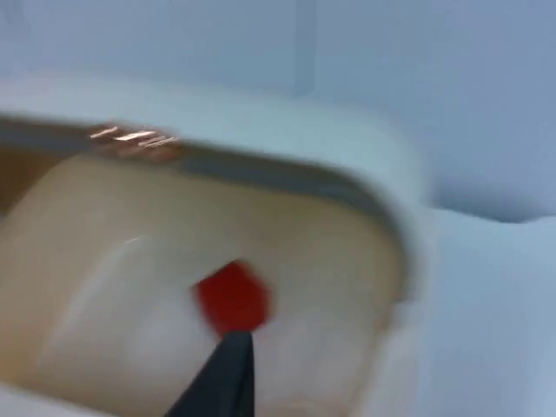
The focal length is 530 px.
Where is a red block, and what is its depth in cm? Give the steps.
Pixel: (231, 296)
Endpoints: (219, 270), (249, 330)
Span in the image = √((249 - 219)² + (330 - 270)²) = 67 px
Physical span ≈ 6.4 cm
Depth = focal length · physical span / span in the image = 530 · 6.4 / 67 = 50.6 cm
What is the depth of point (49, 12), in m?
0.639
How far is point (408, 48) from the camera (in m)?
0.483
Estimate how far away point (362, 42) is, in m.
0.498
